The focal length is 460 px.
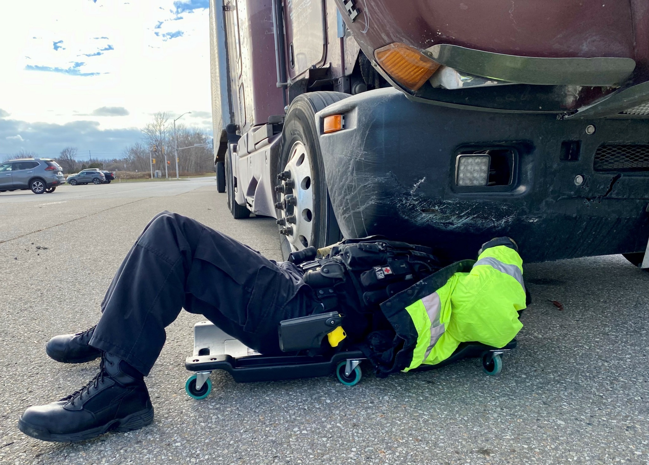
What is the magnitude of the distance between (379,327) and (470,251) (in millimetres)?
604

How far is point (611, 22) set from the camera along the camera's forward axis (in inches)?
53.3

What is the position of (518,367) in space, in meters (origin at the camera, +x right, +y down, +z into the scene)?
(0.77, 0.54, 1.82)

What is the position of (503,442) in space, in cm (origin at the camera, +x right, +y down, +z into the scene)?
(53, 62, 135)

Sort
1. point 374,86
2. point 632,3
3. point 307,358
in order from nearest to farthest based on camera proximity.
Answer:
point 632,3 < point 307,358 < point 374,86

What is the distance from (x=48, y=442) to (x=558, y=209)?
2034 mm

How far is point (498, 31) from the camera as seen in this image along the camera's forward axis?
4.55 feet

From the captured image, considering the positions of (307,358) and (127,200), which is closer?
(307,358)

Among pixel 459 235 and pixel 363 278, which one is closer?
pixel 363 278

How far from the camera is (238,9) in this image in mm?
4391

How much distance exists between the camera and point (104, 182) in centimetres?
3953

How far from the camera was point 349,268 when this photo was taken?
5.66 feet

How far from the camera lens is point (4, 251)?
4492 mm

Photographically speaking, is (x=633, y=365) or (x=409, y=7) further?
(x=633, y=365)

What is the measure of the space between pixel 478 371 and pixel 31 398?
167 centimetres

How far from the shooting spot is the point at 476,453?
1307 mm

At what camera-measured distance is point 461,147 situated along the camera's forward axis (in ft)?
6.06

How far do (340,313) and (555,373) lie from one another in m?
0.86

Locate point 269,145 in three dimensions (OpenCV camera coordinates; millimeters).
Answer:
(-423, -665, 3529)

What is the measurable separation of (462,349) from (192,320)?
4.77ft

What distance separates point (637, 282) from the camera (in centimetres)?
285

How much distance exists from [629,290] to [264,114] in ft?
9.76

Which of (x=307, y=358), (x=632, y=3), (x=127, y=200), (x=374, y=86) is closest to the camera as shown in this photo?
(x=632, y=3)
